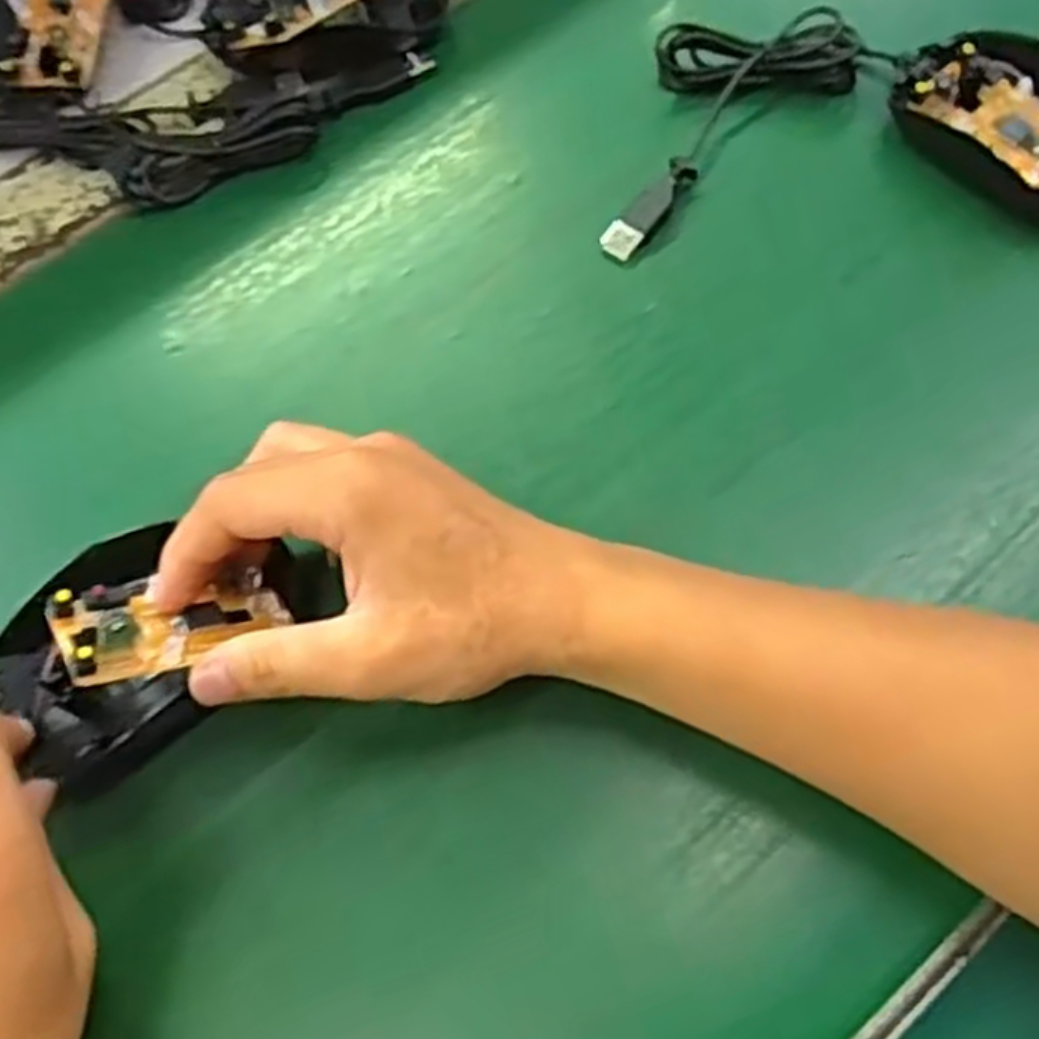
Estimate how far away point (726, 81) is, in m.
0.428
